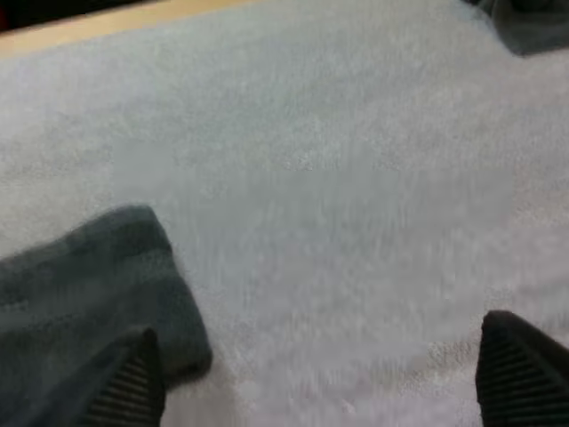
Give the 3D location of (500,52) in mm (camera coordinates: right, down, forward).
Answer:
(204, -171, 545)

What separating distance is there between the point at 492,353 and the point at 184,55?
1.781 ft

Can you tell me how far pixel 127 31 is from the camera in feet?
2.015

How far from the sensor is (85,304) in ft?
1.165

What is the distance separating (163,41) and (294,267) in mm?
348

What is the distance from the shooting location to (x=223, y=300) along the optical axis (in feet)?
1.184

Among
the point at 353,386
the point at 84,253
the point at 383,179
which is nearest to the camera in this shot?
the point at 353,386

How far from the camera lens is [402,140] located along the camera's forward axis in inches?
18.21

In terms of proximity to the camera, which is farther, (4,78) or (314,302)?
(4,78)

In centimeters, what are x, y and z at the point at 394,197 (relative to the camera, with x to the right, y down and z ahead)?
(7.5, -2.0, 41.7)

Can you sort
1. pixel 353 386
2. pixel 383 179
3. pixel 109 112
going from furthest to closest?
pixel 109 112, pixel 383 179, pixel 353 386

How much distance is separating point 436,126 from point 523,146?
0.072 meters

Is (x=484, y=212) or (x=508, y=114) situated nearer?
(x=484, y=212)

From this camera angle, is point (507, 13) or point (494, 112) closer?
point (494, 112)

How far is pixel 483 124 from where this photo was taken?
1.542 ft

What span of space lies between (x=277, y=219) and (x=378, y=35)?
0.921 ft

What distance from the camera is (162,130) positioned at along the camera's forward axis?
489 millimetres

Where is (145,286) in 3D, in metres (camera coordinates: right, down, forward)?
(-0.100, 0.042, 0.358)

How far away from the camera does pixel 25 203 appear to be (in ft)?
1.426

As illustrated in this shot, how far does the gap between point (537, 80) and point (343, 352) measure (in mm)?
340

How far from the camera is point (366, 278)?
366 millimetres

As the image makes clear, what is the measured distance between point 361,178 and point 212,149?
0.132m

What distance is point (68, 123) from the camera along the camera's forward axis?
0.504 metres
